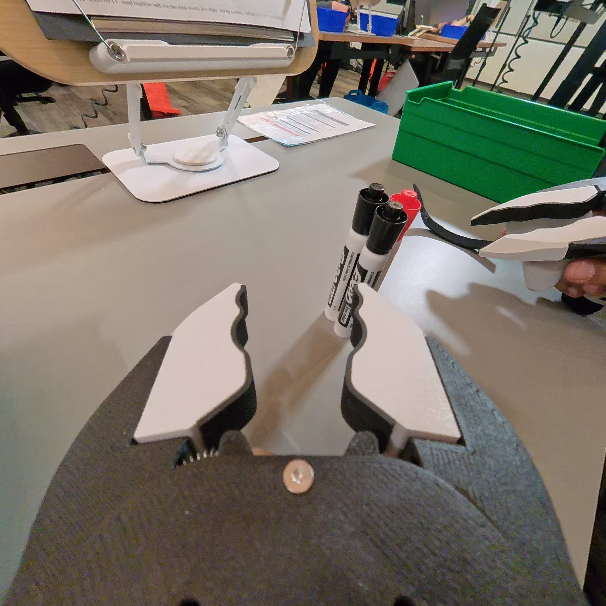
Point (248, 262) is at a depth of 0.271 m.
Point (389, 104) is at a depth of 2.723 m.
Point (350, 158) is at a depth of 0.477 m.
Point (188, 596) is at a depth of 0.037 m.
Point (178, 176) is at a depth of 0.360 m.
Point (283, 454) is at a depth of 0.162 m.
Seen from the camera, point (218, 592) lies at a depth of 0.037 m.
